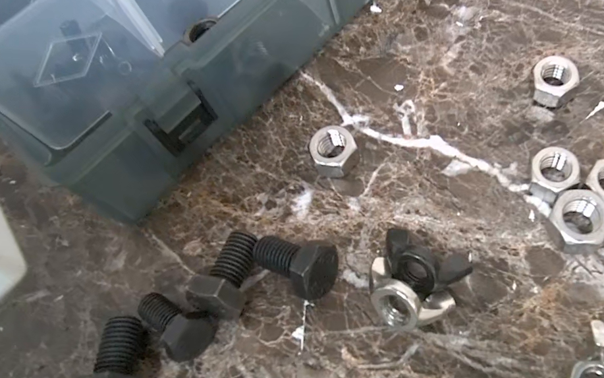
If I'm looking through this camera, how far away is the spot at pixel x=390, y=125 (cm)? 22.5 centimeters.
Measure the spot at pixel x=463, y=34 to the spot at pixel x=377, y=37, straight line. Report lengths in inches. 1.9 inches.
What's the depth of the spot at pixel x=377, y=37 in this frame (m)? 0.256 meters.
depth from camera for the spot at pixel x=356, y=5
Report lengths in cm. 25.9 centimeters.
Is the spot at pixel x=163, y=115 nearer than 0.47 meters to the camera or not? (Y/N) Y.
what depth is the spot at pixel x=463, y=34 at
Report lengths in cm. 24.0 centimeters.
